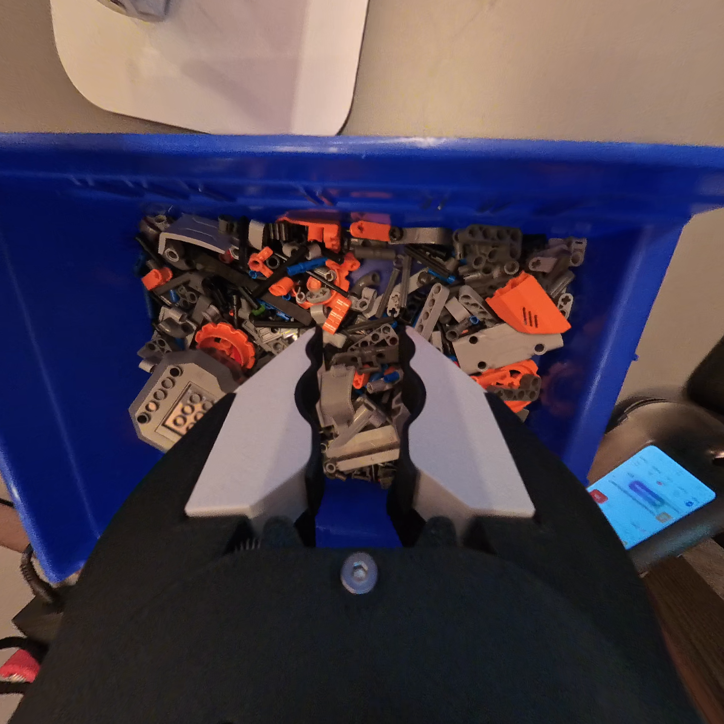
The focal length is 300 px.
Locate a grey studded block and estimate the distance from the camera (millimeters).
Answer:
(176,399), 171 millimeters

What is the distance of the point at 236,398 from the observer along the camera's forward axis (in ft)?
0.298

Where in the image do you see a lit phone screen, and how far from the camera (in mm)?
(650,493), 199 mm

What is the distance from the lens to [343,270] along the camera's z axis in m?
0.181

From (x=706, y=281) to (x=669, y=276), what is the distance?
20mm

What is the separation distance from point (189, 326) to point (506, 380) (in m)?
0.204

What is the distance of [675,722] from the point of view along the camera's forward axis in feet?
0.126

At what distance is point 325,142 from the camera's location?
0.084 meters

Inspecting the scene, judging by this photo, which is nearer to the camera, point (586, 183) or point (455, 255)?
point (586, 183)

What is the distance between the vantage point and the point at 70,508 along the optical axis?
17.2cm

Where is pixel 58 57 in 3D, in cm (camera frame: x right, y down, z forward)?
(-17.4, -17.4, 17.4)

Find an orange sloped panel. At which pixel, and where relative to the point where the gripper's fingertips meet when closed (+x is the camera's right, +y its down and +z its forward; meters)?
(526, 305), offset (0.086, -0.014, 0.006)

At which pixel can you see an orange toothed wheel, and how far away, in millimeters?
(225, 344), 198 millimeters

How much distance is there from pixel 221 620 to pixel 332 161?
0.108 metres

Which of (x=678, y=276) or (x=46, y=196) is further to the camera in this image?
(x=678, y=276)

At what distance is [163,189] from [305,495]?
0.456 ft

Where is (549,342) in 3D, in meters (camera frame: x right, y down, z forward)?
(0.104, -0.011, 0.169)

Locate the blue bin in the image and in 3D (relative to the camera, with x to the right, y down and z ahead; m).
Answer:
(352,172), at (-0.003, -0.061, 0.098)

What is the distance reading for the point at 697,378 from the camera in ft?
0.612

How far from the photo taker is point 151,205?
0.507 ft

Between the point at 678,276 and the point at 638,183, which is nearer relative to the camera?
the point at 638,183

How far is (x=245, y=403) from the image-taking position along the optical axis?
0.089 m
